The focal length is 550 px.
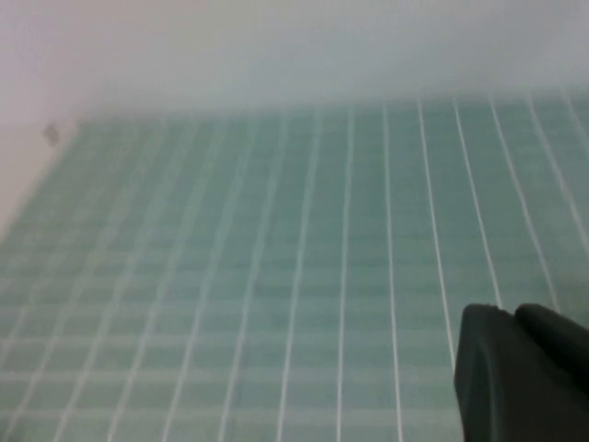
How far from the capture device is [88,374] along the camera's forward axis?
0.443 m

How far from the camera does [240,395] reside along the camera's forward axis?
40.5 centimetres

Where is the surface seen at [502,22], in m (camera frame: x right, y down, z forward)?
(0.221, -0.215, 0.586)

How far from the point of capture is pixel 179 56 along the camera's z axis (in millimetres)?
653

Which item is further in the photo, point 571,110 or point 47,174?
point 47,174

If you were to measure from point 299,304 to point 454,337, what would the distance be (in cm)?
12.3

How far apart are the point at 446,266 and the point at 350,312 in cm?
9.2

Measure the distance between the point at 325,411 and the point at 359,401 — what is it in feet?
0.080

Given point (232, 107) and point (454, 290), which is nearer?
point (454, 290)

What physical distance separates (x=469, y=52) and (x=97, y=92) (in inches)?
17.60

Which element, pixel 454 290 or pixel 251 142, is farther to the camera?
pixel 251 142

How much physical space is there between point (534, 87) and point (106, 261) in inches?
19.64

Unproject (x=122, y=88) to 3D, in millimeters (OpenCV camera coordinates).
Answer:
(-209, -173, 693)

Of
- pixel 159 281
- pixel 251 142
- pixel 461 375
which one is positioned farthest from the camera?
pixel 251 142

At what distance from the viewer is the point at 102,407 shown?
0.419m

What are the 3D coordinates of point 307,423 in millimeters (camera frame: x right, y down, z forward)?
(11, 133, 381)

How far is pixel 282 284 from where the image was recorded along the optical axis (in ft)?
1.562

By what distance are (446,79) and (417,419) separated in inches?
16.09

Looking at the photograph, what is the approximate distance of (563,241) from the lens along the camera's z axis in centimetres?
46.4

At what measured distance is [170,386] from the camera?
16.57 inches

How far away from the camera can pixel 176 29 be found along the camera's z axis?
0.630 metres

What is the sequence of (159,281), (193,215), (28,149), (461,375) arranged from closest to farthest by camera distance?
(461,375), (159,281), (193,215), (28,149)

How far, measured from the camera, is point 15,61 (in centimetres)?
68.2
